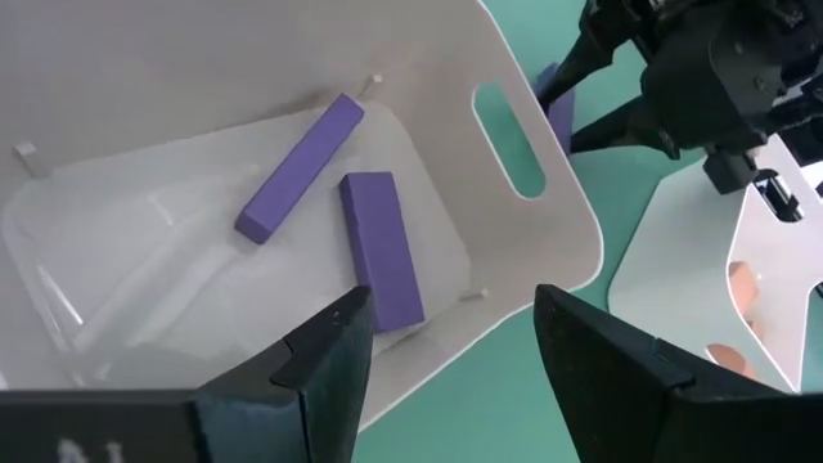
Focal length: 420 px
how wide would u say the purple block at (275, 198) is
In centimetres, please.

Approx. 1.3cm

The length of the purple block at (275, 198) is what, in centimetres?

Approx. 7.6cm

